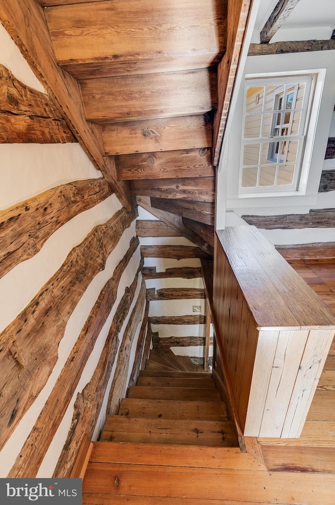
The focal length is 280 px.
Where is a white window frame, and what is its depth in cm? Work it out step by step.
Location: (279, 138)
Edges: (260, 195), (289, 76)
Apparent size = sqrt((289 - 260)**2 + (195 - 76)**2) = 122 px
Physical size ~ 109.9 cm
Distance = focal length * physical size / apparent size = 280 * 109.9 / 122 = 252.2 cm
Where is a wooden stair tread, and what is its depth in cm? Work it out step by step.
Location: (169, 431)
Edges: (103, 428), (235, 434)
Apparent size = sqrt((235 - 103)**2 + (434 - 428)**2) = 132 px
Physical size ~ 80.2 cm
Distance = focal length * physical size / apparent size = 280 * 80.2 / 132 = 170.1 cm
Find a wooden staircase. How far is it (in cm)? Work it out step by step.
Location: (159, 434)
Edges: (90, 504), (213, 380)
Apparent size = sqrt((213 - 90)**2 + (504 - 380)**2) = 175 px
Physical size ~ 104.6 cm
Distance = focal length * physical size / apparent size = 280 * 104.6 / 175 = 167.4 cm
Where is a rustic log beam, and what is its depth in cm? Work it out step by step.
Location: (69, 369)
Edges: (21, 475), (136, 239)
Apparent size = sqrt((136 - 21)**2 + (475 - 239)**2) = 263 px
Physical size ~ 127.3 cm
Distance = focal length * physical size / apparent size = 280 * 127.3 / 263 = 135.5 cm
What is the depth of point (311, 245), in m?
2.98
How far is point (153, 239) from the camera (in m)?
3.42
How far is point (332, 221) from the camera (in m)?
2.86
